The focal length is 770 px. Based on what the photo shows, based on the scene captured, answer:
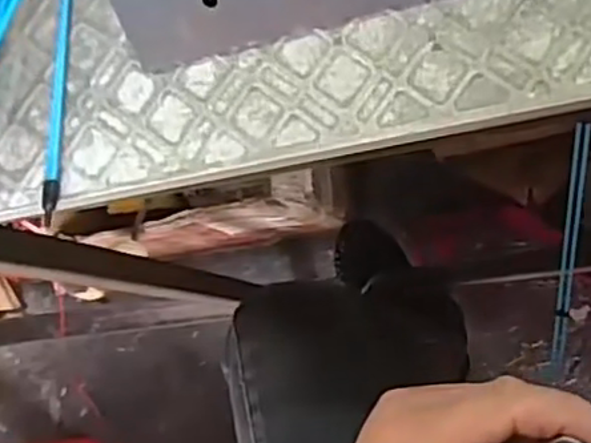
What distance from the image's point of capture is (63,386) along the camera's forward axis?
121.6 centimetres

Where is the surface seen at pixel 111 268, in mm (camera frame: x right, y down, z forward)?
(-132, 36, 592)

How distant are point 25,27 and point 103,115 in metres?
0.055

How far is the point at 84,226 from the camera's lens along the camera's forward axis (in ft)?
3.293

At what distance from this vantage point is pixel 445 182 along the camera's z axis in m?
1.030

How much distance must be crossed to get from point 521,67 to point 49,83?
19.2 cm

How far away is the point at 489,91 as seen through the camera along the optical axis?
27.6 centimetres

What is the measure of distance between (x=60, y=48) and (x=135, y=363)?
905 millimetres

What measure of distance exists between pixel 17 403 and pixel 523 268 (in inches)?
31.99

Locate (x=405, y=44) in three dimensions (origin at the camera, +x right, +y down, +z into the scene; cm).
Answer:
(4.2, -6.5, 29.1)

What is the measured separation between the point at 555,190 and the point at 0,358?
2.900 feet

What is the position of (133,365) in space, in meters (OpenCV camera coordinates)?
(-0.237, 0.218, 1.191)

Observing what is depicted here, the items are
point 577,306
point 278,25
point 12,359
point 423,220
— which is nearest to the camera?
point 278,25

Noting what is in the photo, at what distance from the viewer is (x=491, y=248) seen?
3.364ft

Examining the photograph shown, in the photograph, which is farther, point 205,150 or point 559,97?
point 205,150

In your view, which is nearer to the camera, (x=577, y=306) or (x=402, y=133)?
(x=402, y=133)

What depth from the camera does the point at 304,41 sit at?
0.307 meters

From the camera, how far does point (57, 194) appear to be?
1.098 feet

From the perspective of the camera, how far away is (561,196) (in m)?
0.980

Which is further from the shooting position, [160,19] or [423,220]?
[423,220]

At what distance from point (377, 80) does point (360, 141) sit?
0.078 ft

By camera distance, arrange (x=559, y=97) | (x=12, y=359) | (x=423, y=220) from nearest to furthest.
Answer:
1. (x=559, y=97)
2. (x=423, y=220)
3. (x=12, y=359)

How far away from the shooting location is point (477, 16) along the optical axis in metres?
0.283
